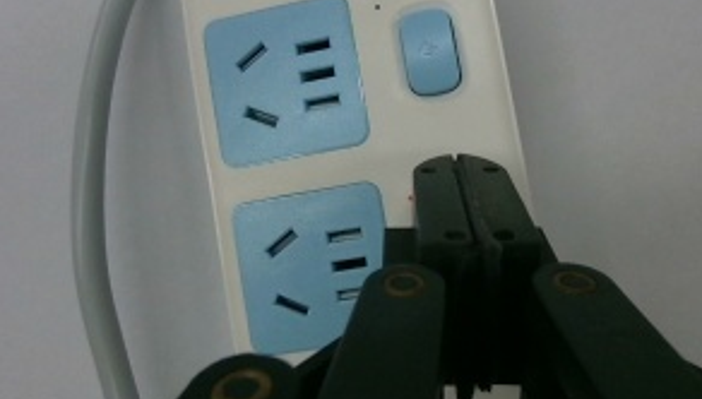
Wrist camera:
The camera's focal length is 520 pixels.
- Do you see a power strip anywhere? Answer yes or no.
- Yes.
- At what distance from the camera does the switch appear?
- ~0.109 metres.
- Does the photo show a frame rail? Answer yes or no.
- No.
